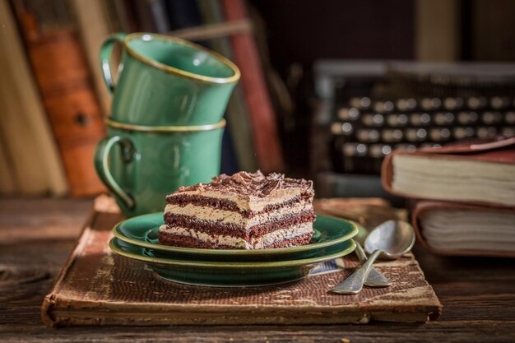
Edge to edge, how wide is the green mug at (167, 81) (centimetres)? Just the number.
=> 6.8
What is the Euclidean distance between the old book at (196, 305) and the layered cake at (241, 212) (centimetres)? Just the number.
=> 6.8
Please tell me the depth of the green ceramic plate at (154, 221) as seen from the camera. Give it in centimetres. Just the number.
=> 81.9
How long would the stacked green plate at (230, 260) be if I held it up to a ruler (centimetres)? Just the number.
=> 15.0
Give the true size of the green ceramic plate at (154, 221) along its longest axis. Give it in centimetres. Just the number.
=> 15.6
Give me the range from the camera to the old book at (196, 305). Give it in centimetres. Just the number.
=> 71.2
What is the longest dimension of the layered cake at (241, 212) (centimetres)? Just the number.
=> 9.5
